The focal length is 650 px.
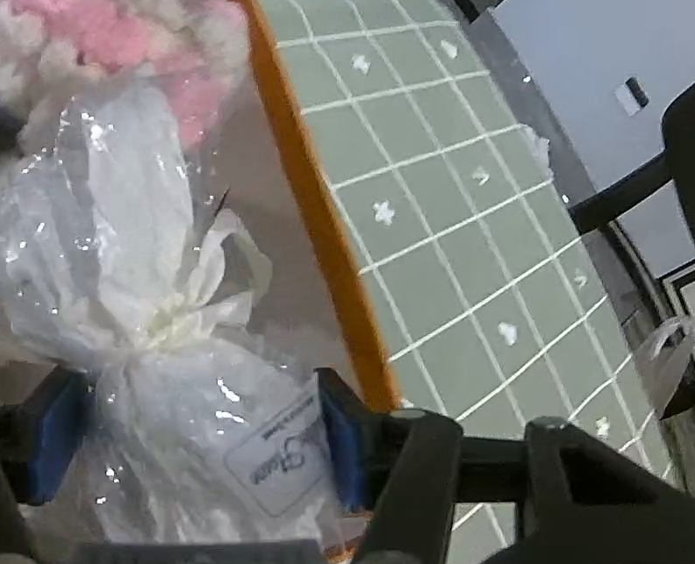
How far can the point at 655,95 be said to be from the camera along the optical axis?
1.54 m

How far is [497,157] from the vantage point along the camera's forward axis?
17.43 inches

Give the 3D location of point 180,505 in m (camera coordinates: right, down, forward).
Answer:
(-0.030, 0.043, 0.118)

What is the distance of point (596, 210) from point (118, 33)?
29.75 inches

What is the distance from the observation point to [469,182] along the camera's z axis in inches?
16.35

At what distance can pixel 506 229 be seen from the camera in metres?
0.42

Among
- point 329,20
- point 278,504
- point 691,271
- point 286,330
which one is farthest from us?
point 691,271

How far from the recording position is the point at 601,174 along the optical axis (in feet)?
5.67

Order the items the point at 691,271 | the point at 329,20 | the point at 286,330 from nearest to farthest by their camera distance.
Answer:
the point at 286,330 < the point at 329,20 < the point at 691,271

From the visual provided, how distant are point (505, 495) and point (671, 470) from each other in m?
0.43

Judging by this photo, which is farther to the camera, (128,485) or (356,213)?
(356,213)

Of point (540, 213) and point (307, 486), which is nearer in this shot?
point (307, 486)

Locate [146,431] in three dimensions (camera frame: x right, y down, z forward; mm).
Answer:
(-36, 28, 116)

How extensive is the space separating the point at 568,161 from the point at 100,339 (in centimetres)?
177.5

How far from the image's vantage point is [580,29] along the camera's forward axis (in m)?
1.63

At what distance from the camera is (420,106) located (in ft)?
1.37

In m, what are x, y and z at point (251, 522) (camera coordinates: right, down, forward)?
(-0.017, 0.046, 0.119)

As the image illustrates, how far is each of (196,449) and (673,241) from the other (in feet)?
5.85

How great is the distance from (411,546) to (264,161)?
0.16 metres

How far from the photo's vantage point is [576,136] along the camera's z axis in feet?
5.75

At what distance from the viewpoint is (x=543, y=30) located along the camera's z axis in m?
1.72

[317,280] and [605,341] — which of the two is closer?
[317,280]

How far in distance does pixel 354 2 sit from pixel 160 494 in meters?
0.39
